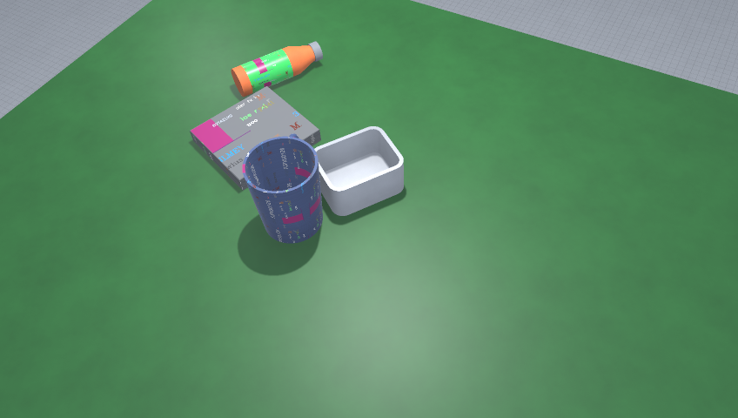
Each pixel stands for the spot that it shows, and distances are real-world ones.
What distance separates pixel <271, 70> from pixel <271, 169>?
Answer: roughly 23.3 cm
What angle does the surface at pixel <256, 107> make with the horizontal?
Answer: roughly 0 degrees
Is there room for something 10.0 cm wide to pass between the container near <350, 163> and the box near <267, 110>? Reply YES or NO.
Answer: NO
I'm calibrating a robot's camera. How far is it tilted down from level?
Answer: roughly 52 degrees
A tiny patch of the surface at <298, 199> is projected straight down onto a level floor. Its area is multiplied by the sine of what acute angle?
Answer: roughly 3 degrees
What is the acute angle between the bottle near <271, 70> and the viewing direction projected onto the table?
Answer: roughly 63 degrees
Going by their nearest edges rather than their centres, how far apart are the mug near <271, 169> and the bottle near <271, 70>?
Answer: roughly 18.4 cm
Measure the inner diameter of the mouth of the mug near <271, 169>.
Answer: roughly 8.5 cm
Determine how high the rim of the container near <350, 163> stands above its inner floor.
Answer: roughly 4.7 cm
